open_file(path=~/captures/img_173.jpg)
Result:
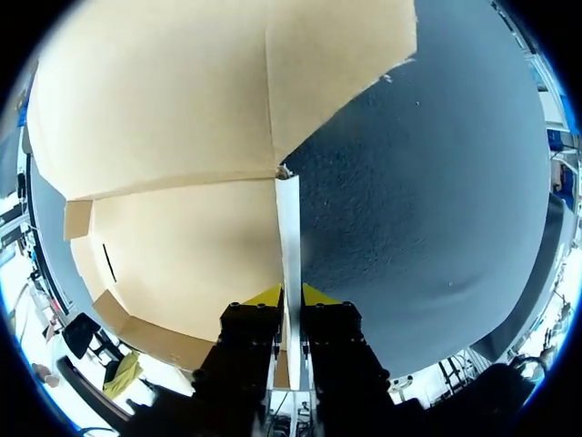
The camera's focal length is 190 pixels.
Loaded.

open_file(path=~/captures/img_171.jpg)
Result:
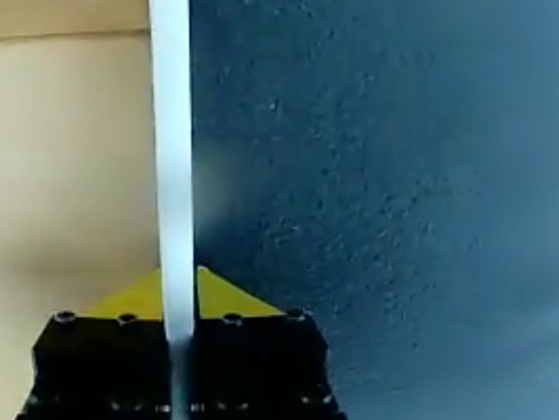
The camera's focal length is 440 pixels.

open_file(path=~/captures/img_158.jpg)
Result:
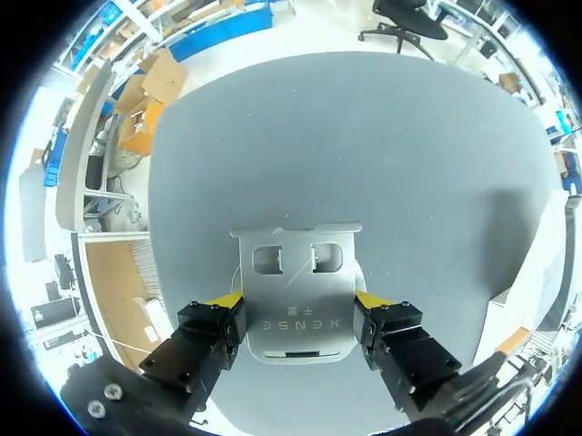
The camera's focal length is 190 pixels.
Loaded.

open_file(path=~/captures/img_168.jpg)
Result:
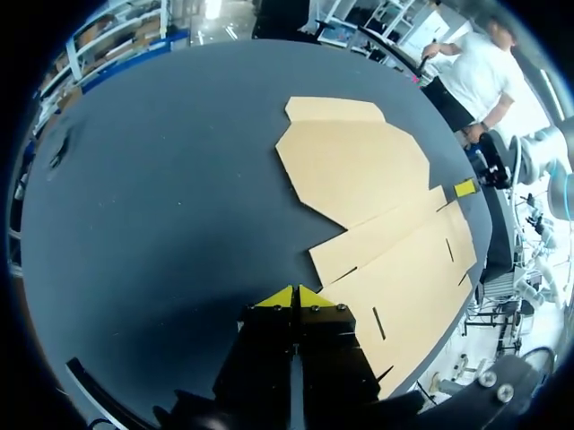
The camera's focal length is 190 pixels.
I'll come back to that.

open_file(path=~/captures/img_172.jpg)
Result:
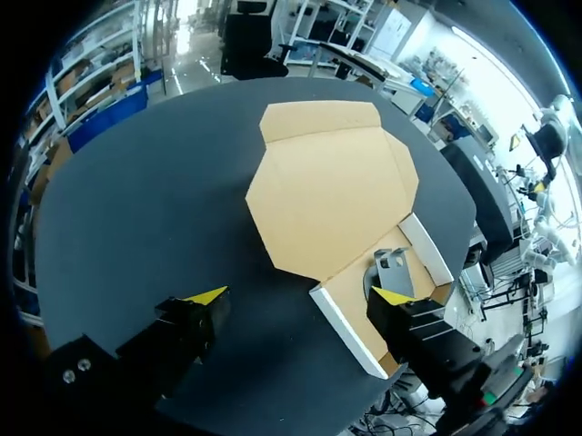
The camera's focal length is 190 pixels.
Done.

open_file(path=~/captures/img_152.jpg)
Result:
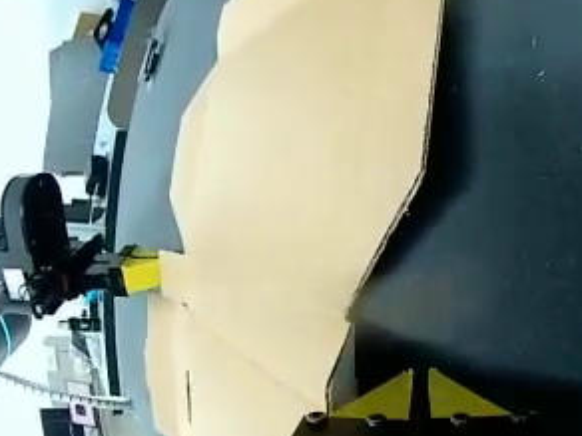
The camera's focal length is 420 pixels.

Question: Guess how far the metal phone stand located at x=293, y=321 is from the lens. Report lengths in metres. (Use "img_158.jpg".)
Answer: Roughly 0.099 m.

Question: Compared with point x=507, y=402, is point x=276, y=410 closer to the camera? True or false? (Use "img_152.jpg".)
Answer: False.

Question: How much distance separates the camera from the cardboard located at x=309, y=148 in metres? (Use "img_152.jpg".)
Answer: Roughly 0.158 m.

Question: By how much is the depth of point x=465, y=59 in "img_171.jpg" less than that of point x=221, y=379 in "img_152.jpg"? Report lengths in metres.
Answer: 0.117 m.

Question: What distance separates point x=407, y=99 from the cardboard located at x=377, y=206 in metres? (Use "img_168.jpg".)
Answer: Roughly 0.414 m.

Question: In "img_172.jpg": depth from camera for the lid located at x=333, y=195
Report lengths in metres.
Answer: Roughly 0.194 m.

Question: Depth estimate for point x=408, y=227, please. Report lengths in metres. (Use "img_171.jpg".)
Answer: Roughly 0.119 m.

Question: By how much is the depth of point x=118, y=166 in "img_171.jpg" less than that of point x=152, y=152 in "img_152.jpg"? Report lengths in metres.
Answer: 0.390 m.

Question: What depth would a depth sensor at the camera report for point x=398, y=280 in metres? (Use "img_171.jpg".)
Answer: Roughly 0.123 m.

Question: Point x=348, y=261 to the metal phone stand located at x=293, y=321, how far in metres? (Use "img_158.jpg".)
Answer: Roughly 0.046 m.

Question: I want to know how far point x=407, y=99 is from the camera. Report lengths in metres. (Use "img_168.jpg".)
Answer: Roughly 0.369 m.

